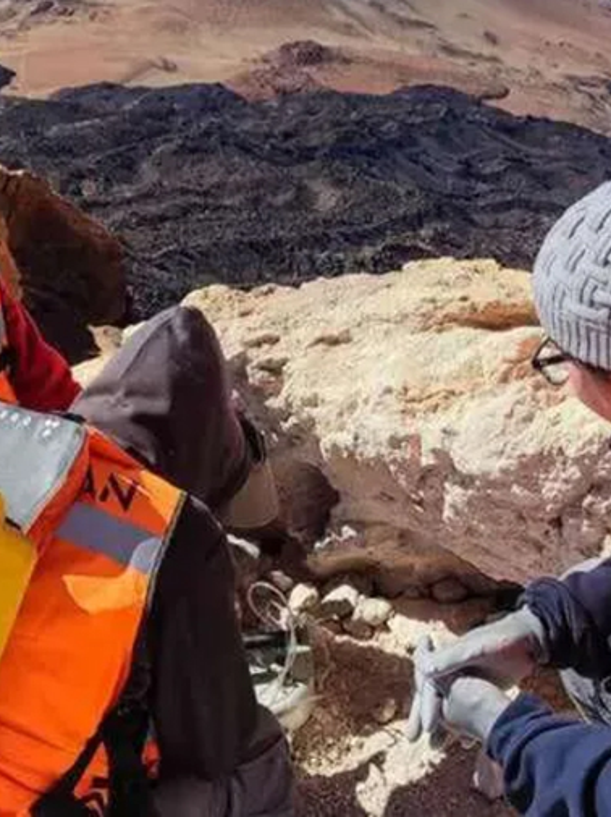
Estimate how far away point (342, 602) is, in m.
3.270
